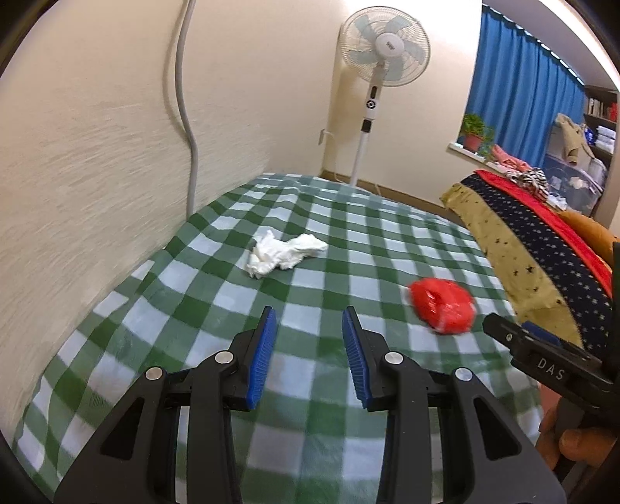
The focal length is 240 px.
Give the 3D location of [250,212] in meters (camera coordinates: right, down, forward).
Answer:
(-0.083, -0.058, 0.327)

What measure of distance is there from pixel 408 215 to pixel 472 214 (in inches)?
22.65

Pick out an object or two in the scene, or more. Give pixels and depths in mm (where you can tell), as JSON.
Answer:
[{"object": "green checked cloth", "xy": [348, 240], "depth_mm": 331}, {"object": "crumpled white tissue", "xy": [285, 252], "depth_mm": 242}, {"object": "standing fan", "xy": [378, 78], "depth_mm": 892}, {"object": "grey cable", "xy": [184, 116]}, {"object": "red crumpled plastic wrapper", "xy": [442, 304], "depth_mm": 213}]

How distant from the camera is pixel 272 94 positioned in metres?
0.403

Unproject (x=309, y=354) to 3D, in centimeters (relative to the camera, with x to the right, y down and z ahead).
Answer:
(-0.1, 7.7, 17.2)

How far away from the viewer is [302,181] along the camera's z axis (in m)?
0.463

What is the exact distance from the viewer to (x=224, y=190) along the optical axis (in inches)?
14.25

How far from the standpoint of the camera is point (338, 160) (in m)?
1.388

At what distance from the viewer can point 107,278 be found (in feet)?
0.540

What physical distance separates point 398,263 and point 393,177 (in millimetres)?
1249

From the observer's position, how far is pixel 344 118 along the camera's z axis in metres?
1.237

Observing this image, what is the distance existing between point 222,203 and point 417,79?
1.357 metres

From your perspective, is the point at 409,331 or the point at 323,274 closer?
the point at 409,331

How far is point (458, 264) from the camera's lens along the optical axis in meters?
0.318

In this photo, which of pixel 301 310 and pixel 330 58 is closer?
pixel 301 310

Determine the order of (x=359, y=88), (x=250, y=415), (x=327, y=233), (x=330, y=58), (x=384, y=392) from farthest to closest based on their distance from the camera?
1. (x=359, y=88)
2. (x=330, y=58)
3. (x=327, y=233)
4. (x=250, y=415)
5. (x=384, y=392)

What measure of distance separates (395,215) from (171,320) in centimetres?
38.5

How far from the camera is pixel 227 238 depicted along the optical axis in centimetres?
26.3
